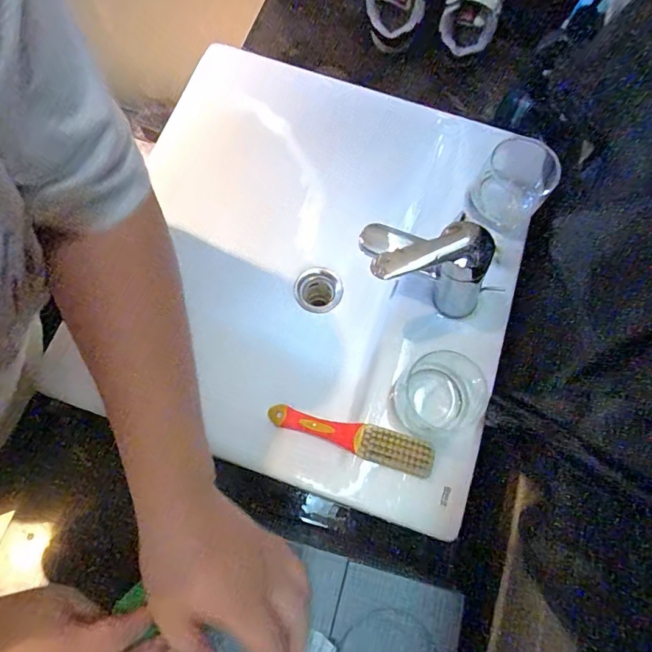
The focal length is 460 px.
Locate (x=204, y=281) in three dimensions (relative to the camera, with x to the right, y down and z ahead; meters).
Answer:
(-0.142, -0.052, 0.533)

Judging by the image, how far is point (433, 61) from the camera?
70.3cm

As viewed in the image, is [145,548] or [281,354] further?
[281,354]

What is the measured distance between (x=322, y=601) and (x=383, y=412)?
177 millimetres

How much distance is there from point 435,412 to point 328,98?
38.6 centimetres

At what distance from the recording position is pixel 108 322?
0.312 meters

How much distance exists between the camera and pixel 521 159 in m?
0.475

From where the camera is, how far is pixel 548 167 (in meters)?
0.464

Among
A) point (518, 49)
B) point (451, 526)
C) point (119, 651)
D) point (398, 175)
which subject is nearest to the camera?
point (119, 651)

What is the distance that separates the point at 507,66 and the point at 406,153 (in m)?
0.277

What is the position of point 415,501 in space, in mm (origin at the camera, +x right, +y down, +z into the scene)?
(83, 162, 421)

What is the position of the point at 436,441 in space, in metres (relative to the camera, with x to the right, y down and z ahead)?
(0.105, 0.109, 0.432)

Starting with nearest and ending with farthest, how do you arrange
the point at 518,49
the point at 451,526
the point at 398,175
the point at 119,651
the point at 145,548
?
the point at 145,548 < the point at 119,651 < the point at 451,526 < the point at 398,175 < the point at 518,49

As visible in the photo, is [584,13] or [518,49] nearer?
[584,13]

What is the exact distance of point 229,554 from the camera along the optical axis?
31.6cm

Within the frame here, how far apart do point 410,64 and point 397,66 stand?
0.025 m

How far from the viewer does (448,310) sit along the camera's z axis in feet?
1.534

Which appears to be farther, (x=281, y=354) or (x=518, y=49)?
(x=518, y=49)

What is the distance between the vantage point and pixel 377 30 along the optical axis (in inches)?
26.91

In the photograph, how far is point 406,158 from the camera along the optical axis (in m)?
0.545

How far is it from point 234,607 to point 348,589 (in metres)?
0.128

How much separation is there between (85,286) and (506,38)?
659 millimetres

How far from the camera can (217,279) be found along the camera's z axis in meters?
0.541
